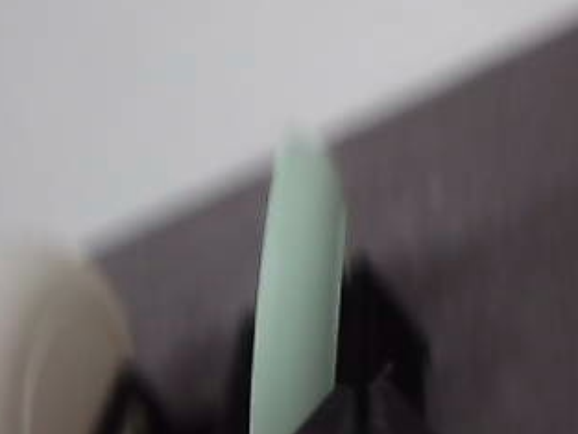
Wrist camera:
> Distance from camera to the surface at column 119, row 146: does it exceed 100 centimeters? Yes or no?
No
> Distance from camera to the surface at column 359, row 333: does it exceed 60 centimeters? Yes or no?
No
> Distance from camera to the surface at column 423, row 141: does it exceed 100 centimeters? Yes or no?
No
> Distance from camera to the surface at column 517, row 410: does it exceed 100 centimeters? Yes or no?
No
> Distance from camera to the surface at column 189, row 30: does it exceed 180 centimeters? Yes or no?
No
